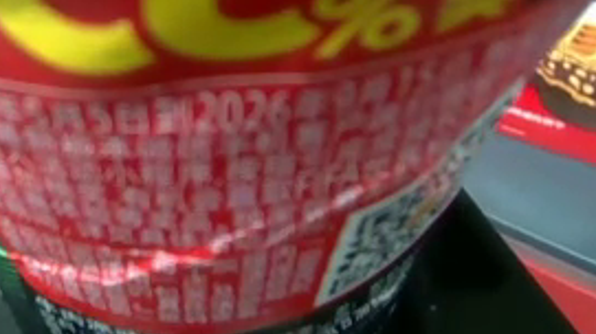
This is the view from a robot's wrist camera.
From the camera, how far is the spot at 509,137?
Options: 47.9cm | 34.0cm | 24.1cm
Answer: 34.0cm
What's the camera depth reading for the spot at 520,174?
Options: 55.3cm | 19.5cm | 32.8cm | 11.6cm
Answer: 32.8cm
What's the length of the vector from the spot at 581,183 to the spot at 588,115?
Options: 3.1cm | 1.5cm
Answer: 3.1cm
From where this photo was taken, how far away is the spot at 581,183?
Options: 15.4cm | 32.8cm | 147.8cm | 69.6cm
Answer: 32.8cm
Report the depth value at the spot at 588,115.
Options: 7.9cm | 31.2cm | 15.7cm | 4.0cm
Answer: 31.2cm
